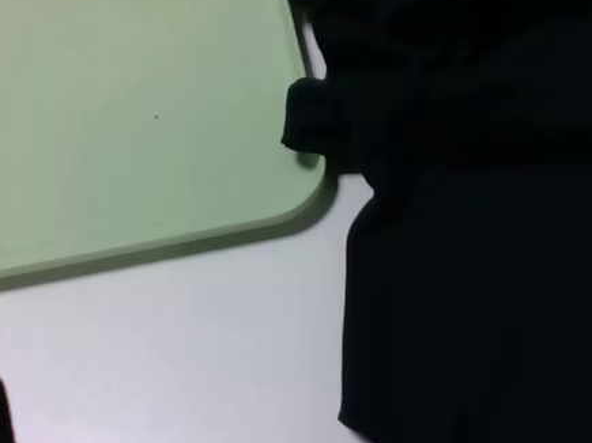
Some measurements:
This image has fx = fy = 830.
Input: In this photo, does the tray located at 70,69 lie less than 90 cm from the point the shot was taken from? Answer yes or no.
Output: yes
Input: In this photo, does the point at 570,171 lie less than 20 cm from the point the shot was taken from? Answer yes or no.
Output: no
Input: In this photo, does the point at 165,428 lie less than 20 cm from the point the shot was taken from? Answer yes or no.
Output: no
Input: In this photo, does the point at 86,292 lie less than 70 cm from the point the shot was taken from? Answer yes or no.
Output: yes
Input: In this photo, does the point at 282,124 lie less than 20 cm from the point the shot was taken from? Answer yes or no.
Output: no
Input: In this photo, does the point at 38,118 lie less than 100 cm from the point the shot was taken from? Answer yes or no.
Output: yes
